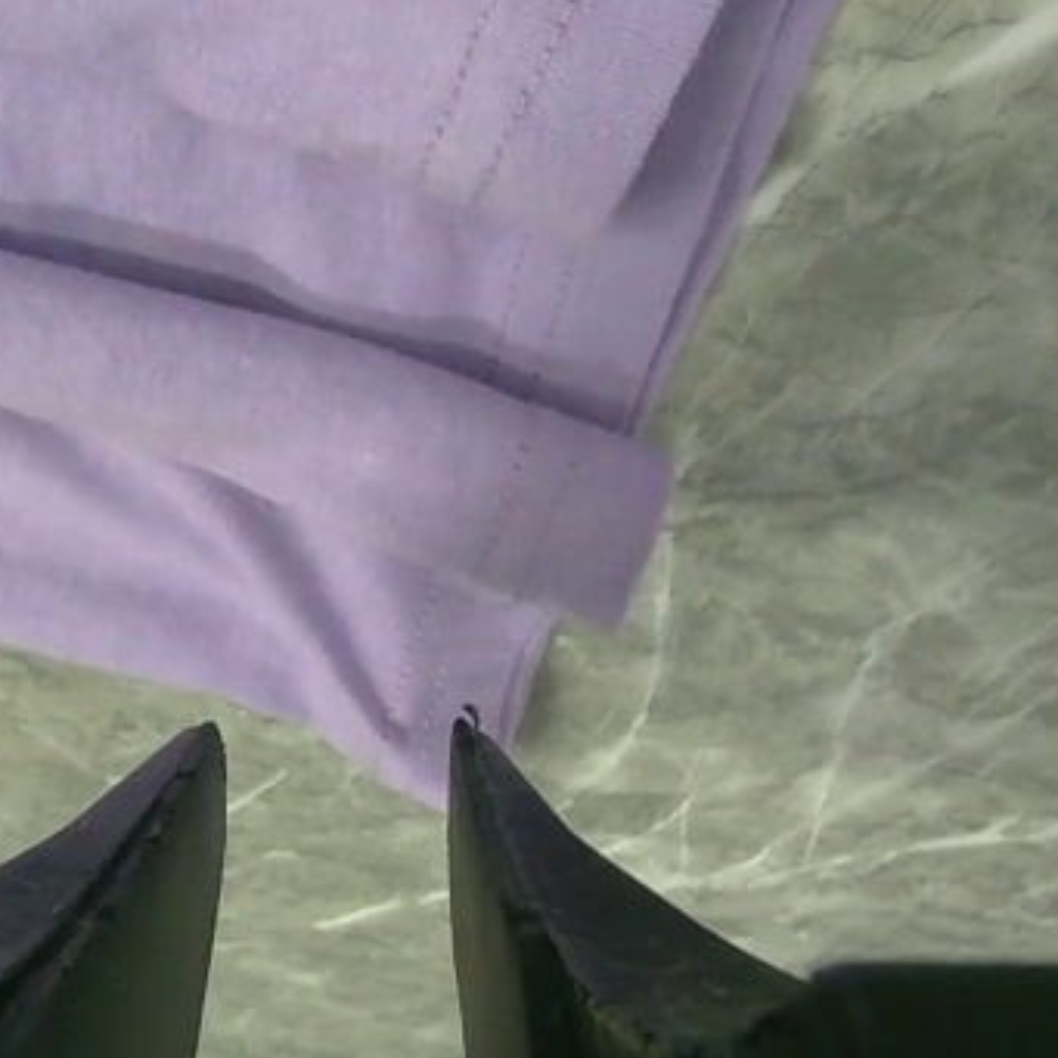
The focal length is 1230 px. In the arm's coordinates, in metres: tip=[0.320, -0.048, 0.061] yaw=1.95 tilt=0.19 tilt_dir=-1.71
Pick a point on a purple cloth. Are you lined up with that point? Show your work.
Purple cloth: at (63, 345)
Spot straight below the gripper: (380, 561)
Error right in the image: about -0.043 m
Error up in the image: about 0.030 m
Image right, in the arm's axes = (cos(yaw), sin(yaw)) = (cos(1.95), sin(1.95)) = (-0.370, 0.929)
Image up, in the arm's axes = (-sin(yaw), cos(yaw)) = (-0.929, -0.370)
Move = error right * image right + error up * image up = -0.043 * (-0.370, 0.929) + 0.030 * (-0.929, -0.370) = (-0.012, -0.051) m
New position = tip + move = (0.320, -0.048) + (-0.012, -0.051) = (0.308, -0.099) m
Distance to move = sqrt((-0.012)^2 + (-0.051)^2) = 0.052 m
Lined up (within 0.02 m)? 0.052 >= 0.02, so no
